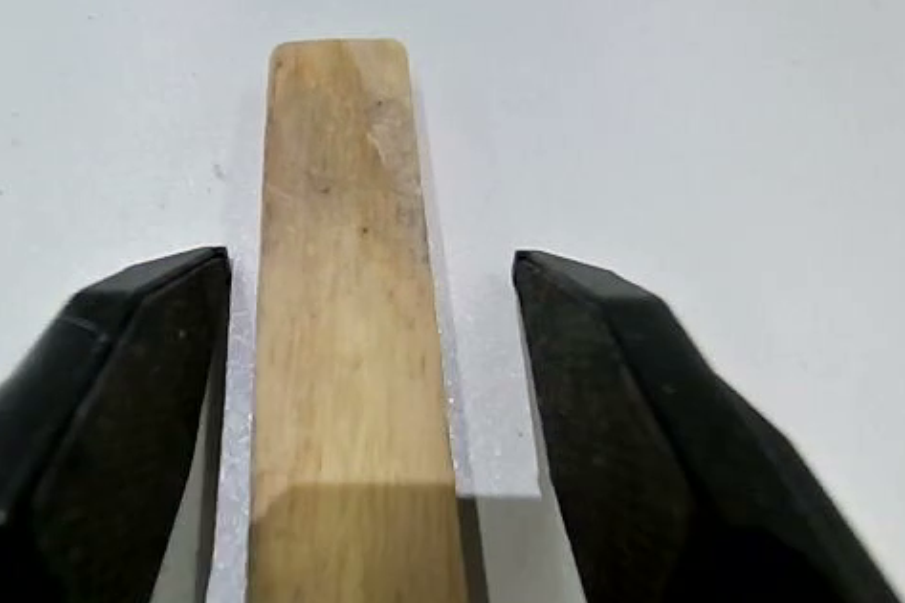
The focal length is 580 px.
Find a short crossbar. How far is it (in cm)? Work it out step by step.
Position in the image: (339, 366)
Endpoints: (257, 346), (441, 346)
Size in pixels = 441 − 257 = 184 px
Physical size ≈ 2.7 cm
Distance = focal length × physical size ÷ size in pixels = 580 × 2.7 ÷ 184 = 8.5 cm
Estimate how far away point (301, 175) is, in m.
0.098
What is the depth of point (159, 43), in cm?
12.7
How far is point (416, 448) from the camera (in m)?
0.079
